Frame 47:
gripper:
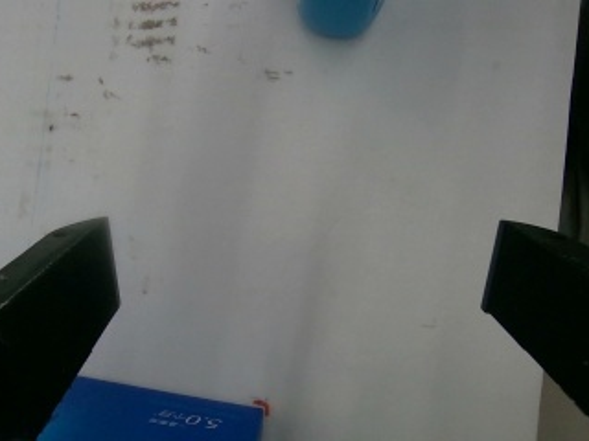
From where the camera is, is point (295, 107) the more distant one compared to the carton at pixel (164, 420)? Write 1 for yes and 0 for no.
1
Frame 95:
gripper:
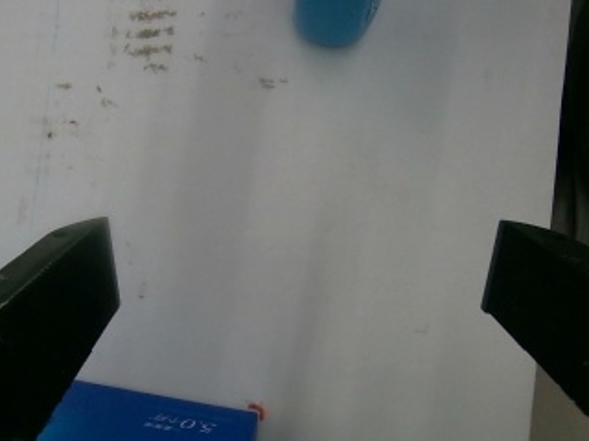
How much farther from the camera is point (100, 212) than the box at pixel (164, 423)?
35 millimetres
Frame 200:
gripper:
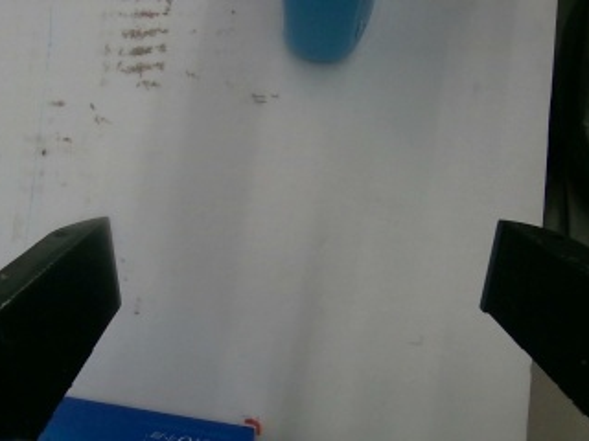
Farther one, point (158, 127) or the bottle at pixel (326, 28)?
point (158, 127)
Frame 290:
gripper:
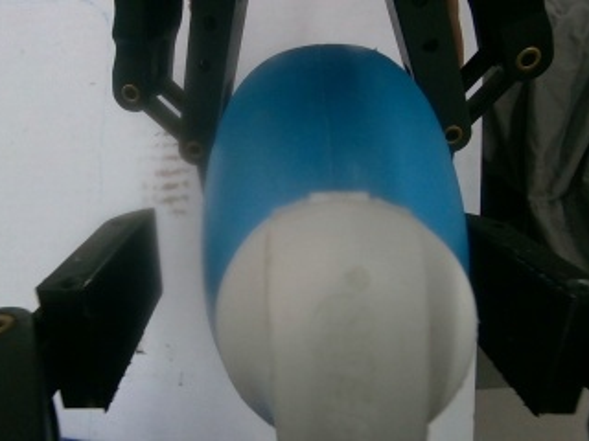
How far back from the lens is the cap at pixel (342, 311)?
42 millimetres
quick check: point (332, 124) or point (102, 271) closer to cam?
point (332, 124)
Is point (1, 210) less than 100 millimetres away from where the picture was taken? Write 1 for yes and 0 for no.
0
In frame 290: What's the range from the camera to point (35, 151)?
326 millimetres
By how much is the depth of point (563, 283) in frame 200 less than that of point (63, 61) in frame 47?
156 millimetres
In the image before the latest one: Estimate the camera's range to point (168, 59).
237 millimetres
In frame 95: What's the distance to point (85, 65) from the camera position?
235 millimetres
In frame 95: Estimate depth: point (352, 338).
226 millimetres
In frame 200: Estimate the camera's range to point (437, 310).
228 millimetres
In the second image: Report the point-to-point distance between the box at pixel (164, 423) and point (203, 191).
125 millimetres
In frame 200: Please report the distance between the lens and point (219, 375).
225 millimetres
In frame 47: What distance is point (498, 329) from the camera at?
224 millimetres
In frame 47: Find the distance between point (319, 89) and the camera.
230 millimetres
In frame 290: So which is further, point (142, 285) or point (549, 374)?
point (142, 285)
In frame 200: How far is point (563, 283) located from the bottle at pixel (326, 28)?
166 millimetres
